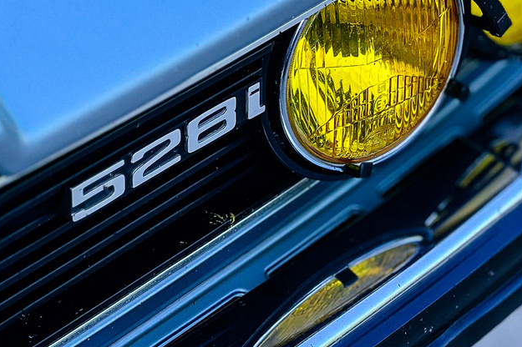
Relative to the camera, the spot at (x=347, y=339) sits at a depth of 1.112 meters.
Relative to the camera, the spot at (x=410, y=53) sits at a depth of 1.119 meters.
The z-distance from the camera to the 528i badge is 1.019 meters.
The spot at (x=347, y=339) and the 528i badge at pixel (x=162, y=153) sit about 0.184 meters from each other.
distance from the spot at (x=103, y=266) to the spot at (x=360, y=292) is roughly 0.165 meters
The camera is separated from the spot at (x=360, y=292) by 1.130 meters.
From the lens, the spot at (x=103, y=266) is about 1.093 meters away.
